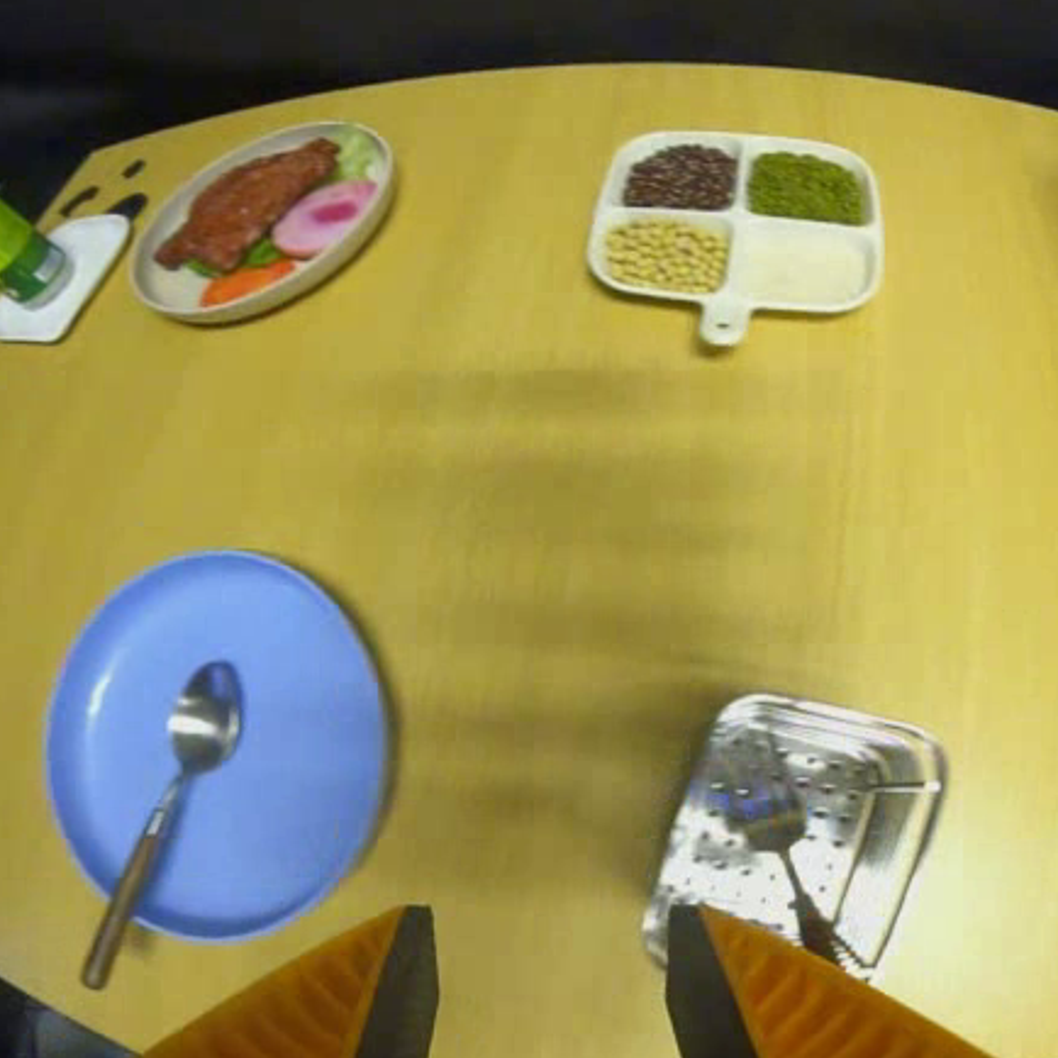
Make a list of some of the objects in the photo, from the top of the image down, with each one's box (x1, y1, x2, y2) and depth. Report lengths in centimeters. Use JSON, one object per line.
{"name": "plate of food", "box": [132, 122, 395, 324], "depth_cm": 46.3}
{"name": "white divided tray", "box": [588, 132, 882, 349], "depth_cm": 37.6}
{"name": "blue plate", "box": [46, 551, 388, 941], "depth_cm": 35.3}
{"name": "metal spoon", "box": [80, 661, 241, 990], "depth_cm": 36.8}

